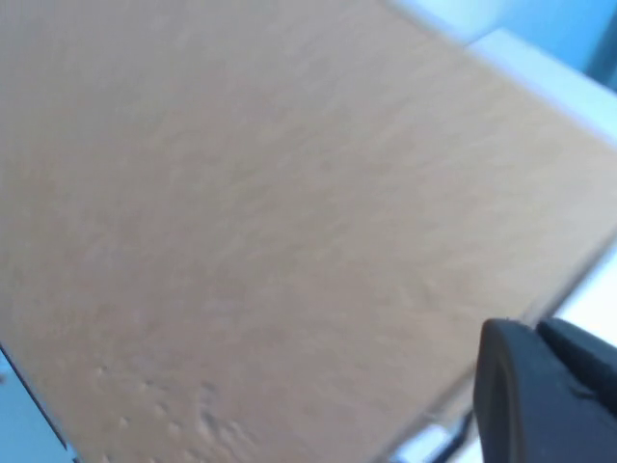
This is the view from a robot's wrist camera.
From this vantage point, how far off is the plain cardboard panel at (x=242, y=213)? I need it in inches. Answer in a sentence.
Measured from the camera, the plain cardboard panel at (x=242, y=213) is 11.2 in away.
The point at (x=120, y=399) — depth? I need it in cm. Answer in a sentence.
Along the camera's viewing axis, the point at (x=120, y=399) is 22.9 cm out.
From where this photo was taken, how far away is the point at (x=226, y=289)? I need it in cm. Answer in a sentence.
The distance between the lens and the point at (x=226, y=289) is 25.9 cm.
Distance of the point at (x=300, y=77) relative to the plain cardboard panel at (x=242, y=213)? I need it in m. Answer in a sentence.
From the plain cardboard panel at (x=242, y=213) to the point at (x=300, y=77) it is 0.106 m.
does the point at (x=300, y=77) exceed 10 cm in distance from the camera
yes
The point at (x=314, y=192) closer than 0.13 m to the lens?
no
